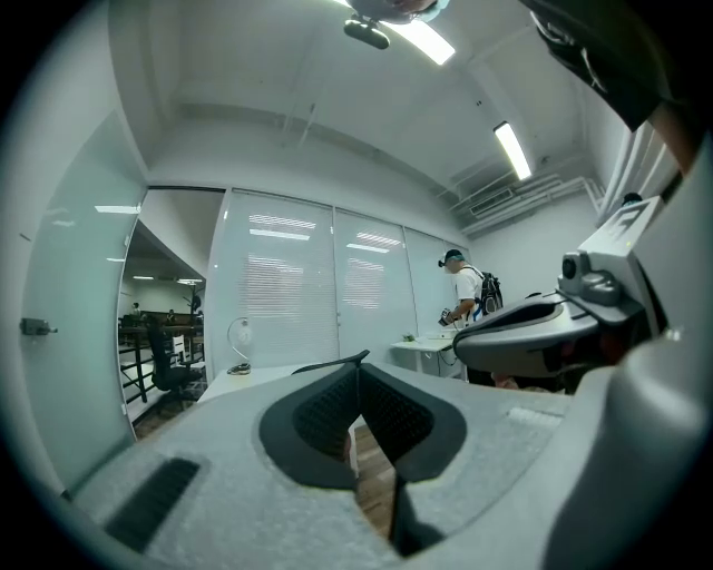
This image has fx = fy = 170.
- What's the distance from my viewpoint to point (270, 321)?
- Approximately 1.26 metres
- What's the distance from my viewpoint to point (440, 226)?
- Approximately 2.63 metres
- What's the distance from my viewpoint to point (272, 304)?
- Approximately 1.29 metres
